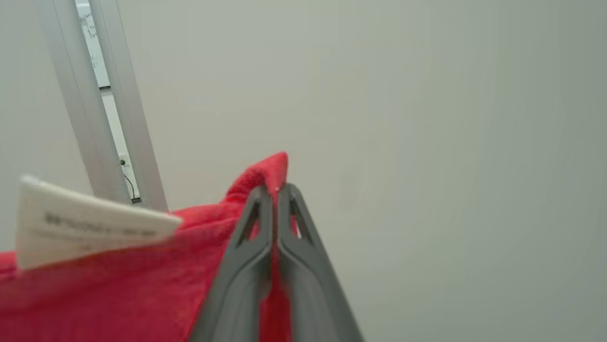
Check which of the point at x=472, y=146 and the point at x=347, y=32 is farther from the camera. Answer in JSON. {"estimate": "point at x=472, y=146"}
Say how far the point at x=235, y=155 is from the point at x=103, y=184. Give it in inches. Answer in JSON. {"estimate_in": 6.7}
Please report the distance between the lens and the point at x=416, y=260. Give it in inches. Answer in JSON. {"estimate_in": 20.4}
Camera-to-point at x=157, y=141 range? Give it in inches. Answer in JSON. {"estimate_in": 16.2}
